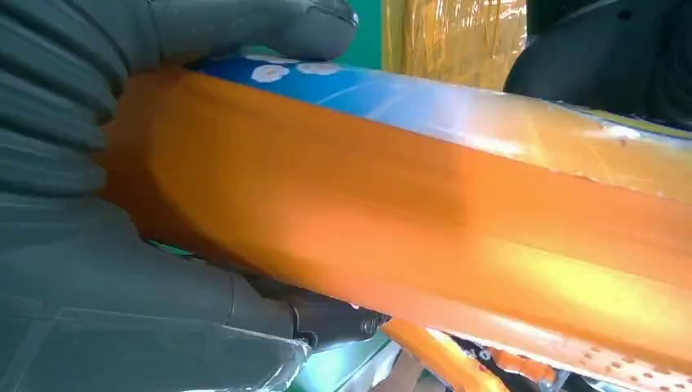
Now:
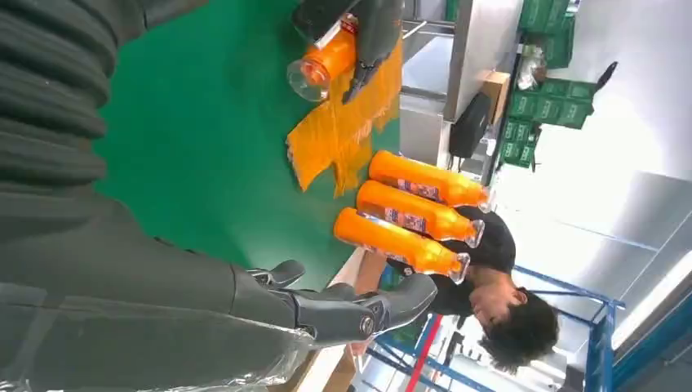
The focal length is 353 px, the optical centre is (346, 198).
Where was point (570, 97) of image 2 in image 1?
out of view
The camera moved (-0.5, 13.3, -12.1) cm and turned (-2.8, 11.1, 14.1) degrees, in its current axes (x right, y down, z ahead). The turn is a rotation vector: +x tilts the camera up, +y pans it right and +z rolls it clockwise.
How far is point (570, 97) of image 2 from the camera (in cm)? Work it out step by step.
In image 1: out of view, so can't triangulate
Depth by eye ≈ 299.1 cm
